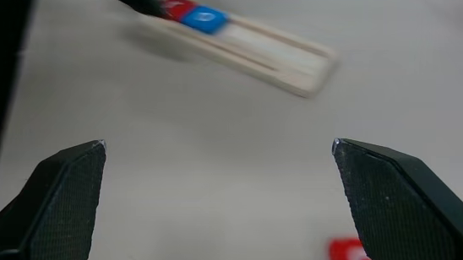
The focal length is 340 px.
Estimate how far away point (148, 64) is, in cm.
26.4
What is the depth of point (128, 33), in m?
0.296
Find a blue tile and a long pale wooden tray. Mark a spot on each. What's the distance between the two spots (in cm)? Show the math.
Blue tile: pixel (204, 18), depth ~ 29.4 cm
Long pale wooden tray: pixel (302, 78), depth ~ 24.8 cm
Offset in the image plane ~ 9.1 cm
Depth offset = 29.4 - 24.8 = 4.6 cm
Straight-line distance = sqrt(offset in the image plane**2 + depth offset**2) = sqrt(9.1**2 + 4.6**2) = 10.2 cm
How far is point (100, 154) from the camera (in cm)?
9.6
